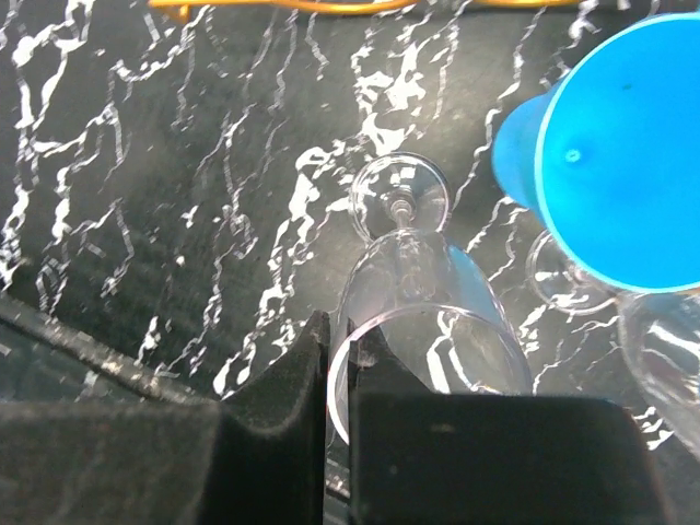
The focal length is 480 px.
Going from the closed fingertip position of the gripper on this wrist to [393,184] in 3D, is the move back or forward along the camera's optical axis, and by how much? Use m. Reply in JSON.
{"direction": "forward", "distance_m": 0.172}

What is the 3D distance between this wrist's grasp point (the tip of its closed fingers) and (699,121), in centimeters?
16.2

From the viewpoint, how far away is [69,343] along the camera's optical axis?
390mm

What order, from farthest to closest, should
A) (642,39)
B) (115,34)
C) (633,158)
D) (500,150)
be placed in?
(115,34), (500,150), (633,158), (642,39)

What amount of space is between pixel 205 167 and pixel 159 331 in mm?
134

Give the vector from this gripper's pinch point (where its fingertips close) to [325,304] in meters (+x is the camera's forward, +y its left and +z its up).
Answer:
(0.198, 0.016, -0.012)

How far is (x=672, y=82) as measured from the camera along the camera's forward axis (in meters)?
0.182

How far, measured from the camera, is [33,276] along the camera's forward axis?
0.379 metres

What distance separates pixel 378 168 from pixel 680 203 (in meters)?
0.181

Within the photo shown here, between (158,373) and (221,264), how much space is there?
10.9 cm

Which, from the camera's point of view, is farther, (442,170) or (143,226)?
(143,226)

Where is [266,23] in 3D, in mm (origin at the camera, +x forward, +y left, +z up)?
(311, 54, 155)

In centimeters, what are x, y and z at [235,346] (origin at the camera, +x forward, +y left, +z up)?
(36.6, 8.7, -6.4)

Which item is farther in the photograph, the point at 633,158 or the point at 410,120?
the point at 410,120

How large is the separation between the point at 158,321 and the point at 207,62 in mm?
193

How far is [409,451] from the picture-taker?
31 millimetres

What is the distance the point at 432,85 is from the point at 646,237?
0.566 ft

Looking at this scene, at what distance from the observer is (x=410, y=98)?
0.308 metres

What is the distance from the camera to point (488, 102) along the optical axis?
0.987 feet

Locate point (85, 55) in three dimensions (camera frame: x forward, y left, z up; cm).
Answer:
(33.3, 18.2, 14.3)

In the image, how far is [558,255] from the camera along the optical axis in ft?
1.028

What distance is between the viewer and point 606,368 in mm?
326

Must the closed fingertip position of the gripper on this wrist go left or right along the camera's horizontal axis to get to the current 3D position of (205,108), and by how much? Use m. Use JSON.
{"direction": "left", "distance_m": 0.097}

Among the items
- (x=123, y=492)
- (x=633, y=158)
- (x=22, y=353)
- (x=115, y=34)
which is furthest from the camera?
(x=22, y=353)

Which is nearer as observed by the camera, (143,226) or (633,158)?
(633,158)

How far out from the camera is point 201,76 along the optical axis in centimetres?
32.5

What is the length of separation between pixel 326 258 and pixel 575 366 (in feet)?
0.635
